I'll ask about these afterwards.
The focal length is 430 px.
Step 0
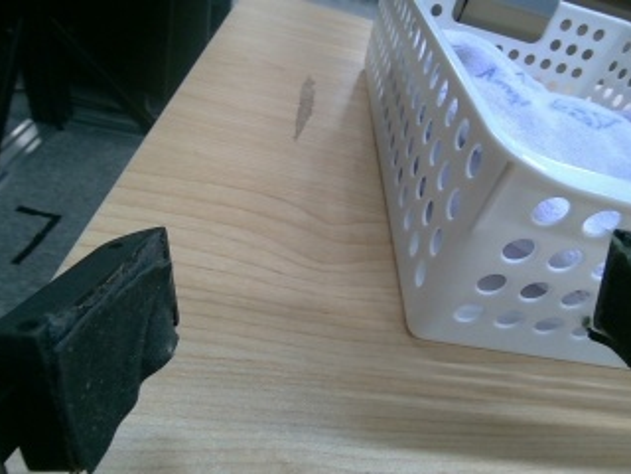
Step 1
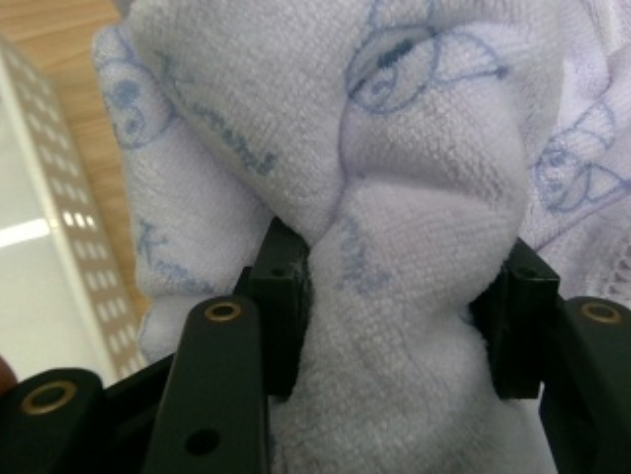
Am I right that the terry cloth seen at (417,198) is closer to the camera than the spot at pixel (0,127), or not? yep
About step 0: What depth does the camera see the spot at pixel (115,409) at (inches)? The spot at pixel (115,409) has a depth from the camera of 2.8 inches.
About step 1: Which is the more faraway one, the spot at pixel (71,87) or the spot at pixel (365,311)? In terms of distance to the camera, between the spot at pixel (71,87) and the spot at pixel (365,311) the larger belongs to the spot at pixel (71,87).
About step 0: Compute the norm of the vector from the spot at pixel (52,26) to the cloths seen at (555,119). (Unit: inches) In the real scene, the spot at pixel (52,26) and the cloths seen at (555,119) are separated by 47.7 inches, point to point.
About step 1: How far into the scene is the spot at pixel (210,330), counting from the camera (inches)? From where the picture was taken, the spot at pixel (210,330) is about 2.7 inches away.
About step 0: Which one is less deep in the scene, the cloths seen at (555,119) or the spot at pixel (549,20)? For the cloths seen at (555,119) versus the spot at pixel (549,20), closer to the camera is the cloths seen at (555,119).
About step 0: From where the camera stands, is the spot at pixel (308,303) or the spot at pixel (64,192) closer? Between the spot at pixel (308,303) and the spot at pixel (64,192), the one closer to the camera is the spot at pixel (308,303).
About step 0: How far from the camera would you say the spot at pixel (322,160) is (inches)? Measured from the camera, the spot at pixel (322,160) is 8.9 inches away.
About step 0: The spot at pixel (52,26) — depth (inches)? The range from the camera to the spot at pixel (52,26) is 40.6 inches.
